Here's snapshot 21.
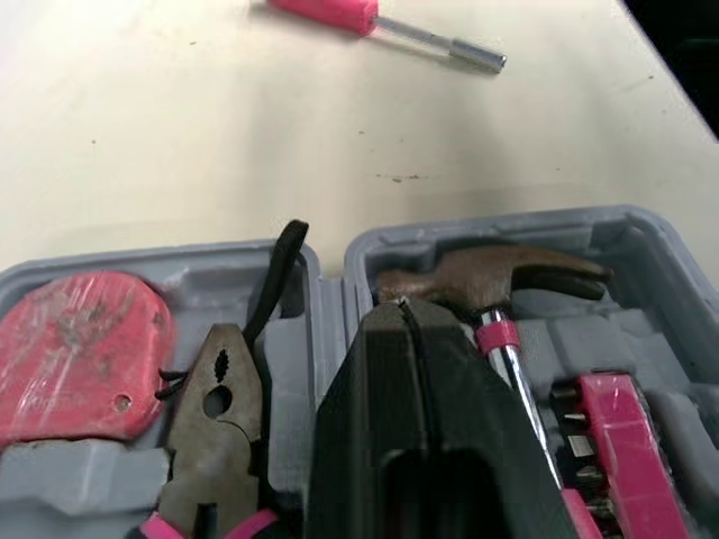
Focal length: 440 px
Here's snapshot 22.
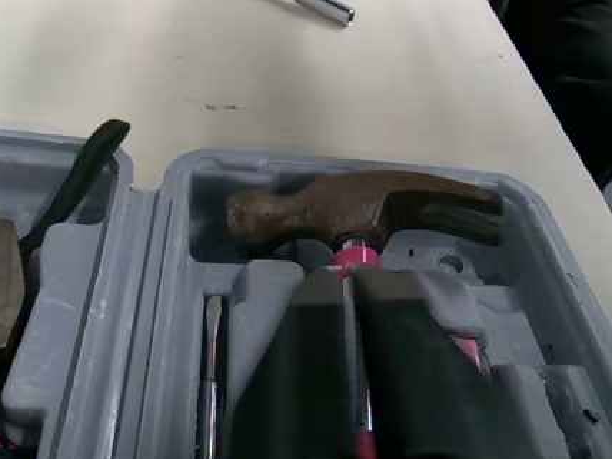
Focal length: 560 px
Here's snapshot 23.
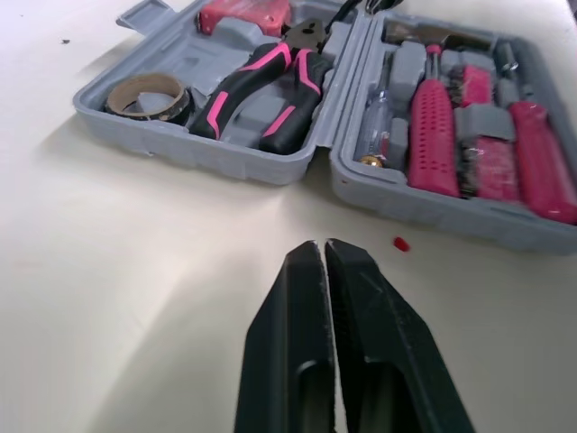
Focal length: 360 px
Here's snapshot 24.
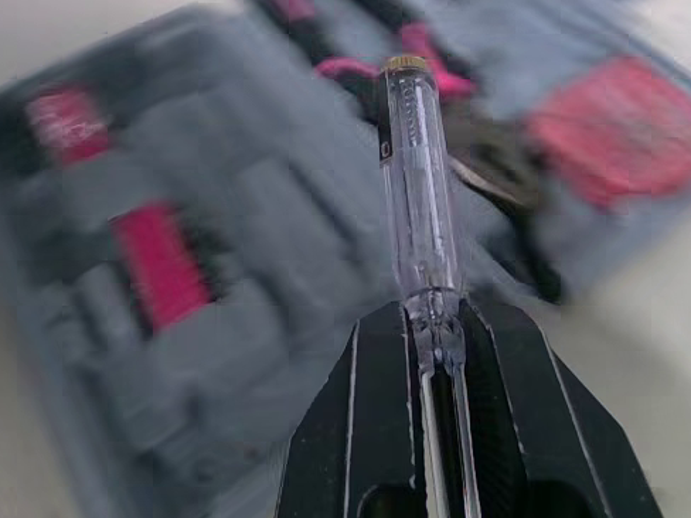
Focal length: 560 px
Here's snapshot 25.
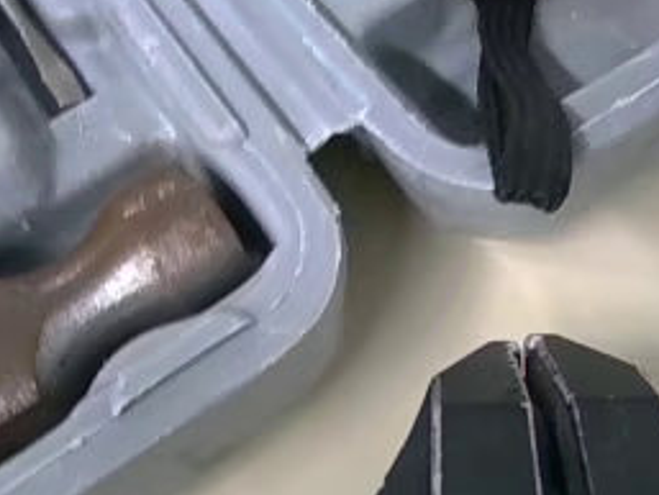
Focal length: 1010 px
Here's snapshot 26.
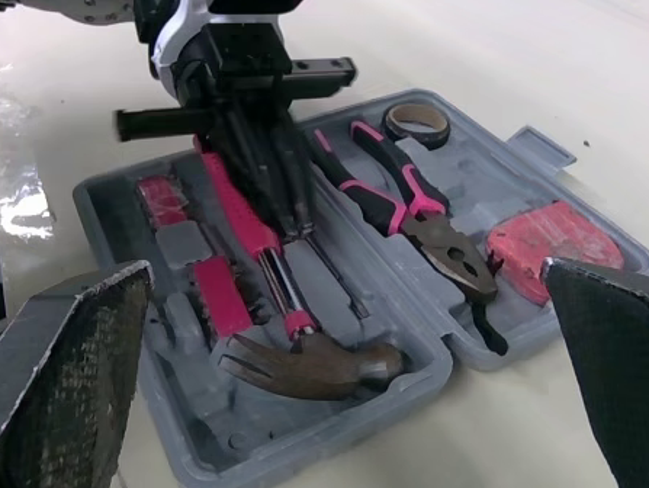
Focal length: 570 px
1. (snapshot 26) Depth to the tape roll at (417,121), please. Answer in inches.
14.6 in.
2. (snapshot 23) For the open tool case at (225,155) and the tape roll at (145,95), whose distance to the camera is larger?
The tape roll.
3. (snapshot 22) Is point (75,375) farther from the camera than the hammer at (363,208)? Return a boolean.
False
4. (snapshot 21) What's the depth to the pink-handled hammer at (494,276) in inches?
5.7 in.
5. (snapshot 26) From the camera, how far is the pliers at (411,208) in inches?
12.0 in.
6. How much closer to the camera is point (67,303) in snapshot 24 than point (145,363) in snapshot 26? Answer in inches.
1.8 in.
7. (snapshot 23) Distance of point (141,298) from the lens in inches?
4.9 in.
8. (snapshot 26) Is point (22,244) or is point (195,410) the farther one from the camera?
Point (22,244).
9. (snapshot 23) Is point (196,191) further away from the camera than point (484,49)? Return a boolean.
False
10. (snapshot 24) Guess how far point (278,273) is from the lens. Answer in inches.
7.3 in.
